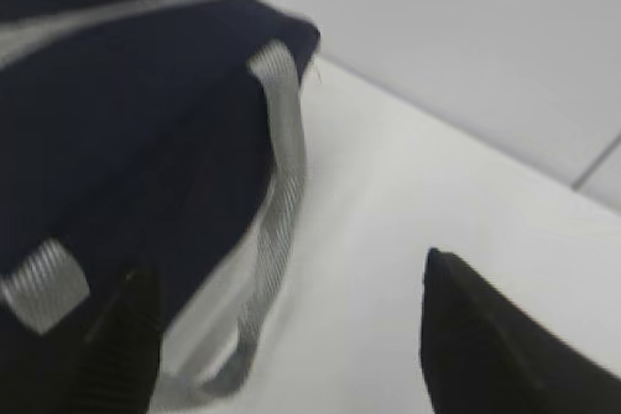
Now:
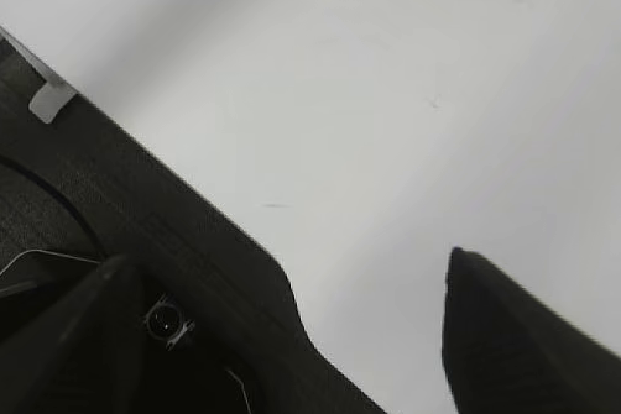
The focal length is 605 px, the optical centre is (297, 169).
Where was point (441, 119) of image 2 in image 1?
out of view
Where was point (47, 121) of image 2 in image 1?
out of view
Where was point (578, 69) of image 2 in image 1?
out of view
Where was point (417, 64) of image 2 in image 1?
out of view
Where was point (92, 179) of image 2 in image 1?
out of view
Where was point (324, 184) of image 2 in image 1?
out of view
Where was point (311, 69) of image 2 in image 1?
out of view
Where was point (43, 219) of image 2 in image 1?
out of view
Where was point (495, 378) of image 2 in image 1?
on the gripper
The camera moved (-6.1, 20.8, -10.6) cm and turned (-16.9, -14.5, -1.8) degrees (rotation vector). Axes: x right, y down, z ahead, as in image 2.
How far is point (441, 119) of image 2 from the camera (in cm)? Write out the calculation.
In image 1: out of view, so can't triangulate
Depth ≈ 39.4 cm
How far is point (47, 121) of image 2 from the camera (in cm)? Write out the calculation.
In image 1: out of view, so can't triangulate
Depth ≈ 155.3 cm
